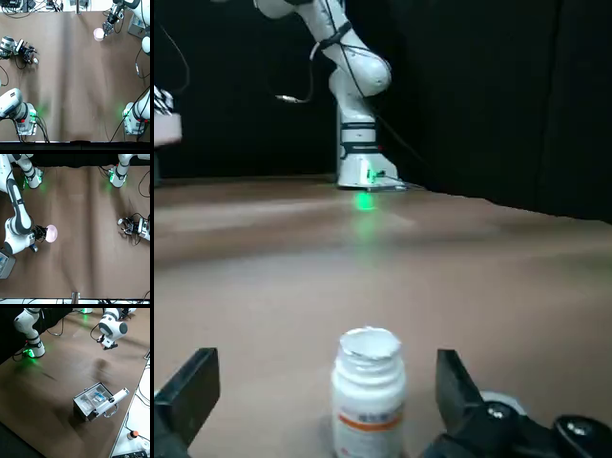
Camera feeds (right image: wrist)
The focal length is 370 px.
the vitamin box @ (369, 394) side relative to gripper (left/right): right
